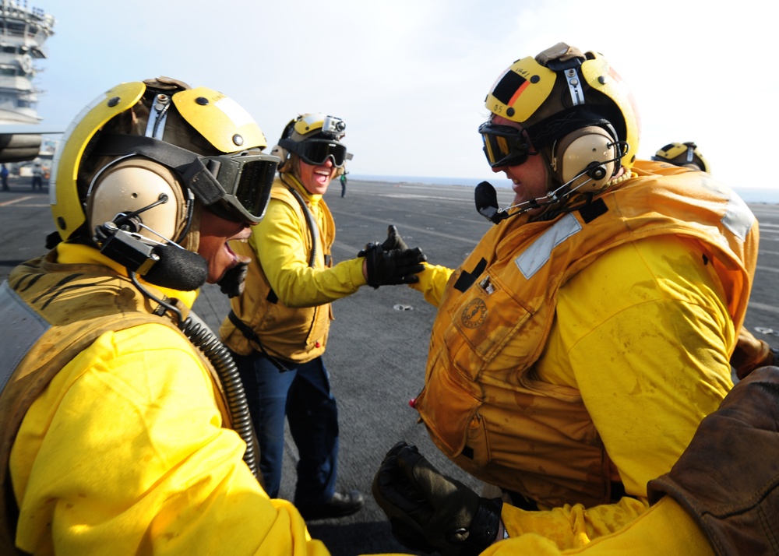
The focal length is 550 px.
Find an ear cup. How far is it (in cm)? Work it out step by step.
Location: (137, 196)
Edges: (92, 182), (187, 213)
Apparent span = √((187 - 92)² + (213 - 182)²) = 100 px
Real span ≈ 10.5 cm
Distance = focal length × real span / apparent span = 550 × 10.5 / 100 = 57.8 cm
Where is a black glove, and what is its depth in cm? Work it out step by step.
Location: (433, 506)
Edges: (378, 469), (491, 543)
Apparent span = √((491 - 378)² + (543 - 469)²) = 135 px
Real span ≈ 14.6 cm
Distance = focal length × real span / apparent span = 550 × 14.6 / 135 = 59.5 cm
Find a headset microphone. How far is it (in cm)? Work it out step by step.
Location: (541, 202)
Edges: (478, 210), (608, 173)
Apparent span = √((608 - 478)² + (210 - 173)²) = 135 px
Real span ≈ 21.1 cm
Distance = focal length × real span / apparent span = 550 × 21.1 / 135 = 86.0 cm
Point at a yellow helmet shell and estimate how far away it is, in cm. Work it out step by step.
Location: (122, 99)
Edges: (52, 174), (239, 105)
Apparent span = √((239 - 52)² + (174 - 105)²) = 199 px
Real span ≈ 22.8 cm
Distance = focal length × real span / apparent span = 550 × 22.8 / 199 = 63.0 cm
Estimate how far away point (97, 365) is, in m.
0.447
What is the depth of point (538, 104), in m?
0.785
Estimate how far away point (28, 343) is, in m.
0.483
